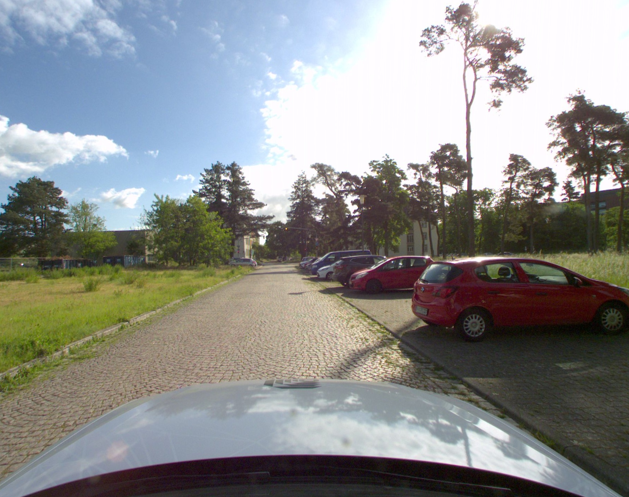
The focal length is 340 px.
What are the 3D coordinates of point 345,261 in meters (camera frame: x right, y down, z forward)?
(1.41, 0.64, 16.58)

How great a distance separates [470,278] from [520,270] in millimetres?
947

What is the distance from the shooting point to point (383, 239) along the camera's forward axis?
2460 inches

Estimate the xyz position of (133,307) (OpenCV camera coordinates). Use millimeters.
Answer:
(-5404, 1724, 9518)

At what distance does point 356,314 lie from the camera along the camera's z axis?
9.31m

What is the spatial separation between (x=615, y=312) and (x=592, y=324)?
0.43 m

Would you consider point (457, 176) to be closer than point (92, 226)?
Yes

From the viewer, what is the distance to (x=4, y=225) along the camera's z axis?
57303 mm

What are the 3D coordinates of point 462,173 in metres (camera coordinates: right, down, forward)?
(21.62, -10.89, 51.94)

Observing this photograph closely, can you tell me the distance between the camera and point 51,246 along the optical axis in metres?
63.2

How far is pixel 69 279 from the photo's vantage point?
24.7 meters

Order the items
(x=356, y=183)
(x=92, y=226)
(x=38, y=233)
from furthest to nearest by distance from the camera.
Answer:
(x=92, y=226) > (x=38, y=233) > (x=356, y=183)

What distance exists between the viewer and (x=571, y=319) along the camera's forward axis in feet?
21.2

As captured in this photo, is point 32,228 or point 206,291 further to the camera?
point 32,228

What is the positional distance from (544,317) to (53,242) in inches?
3123

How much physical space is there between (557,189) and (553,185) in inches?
135

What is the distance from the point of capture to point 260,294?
13.8 meters

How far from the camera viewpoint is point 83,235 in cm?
6343

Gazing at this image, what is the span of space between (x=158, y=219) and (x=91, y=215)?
105ft

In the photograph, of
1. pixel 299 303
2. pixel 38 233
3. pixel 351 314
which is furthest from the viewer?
pixel 38 233

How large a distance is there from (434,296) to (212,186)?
6288cm

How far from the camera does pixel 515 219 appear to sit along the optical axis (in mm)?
74126

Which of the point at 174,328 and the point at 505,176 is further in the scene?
the point at 505,176
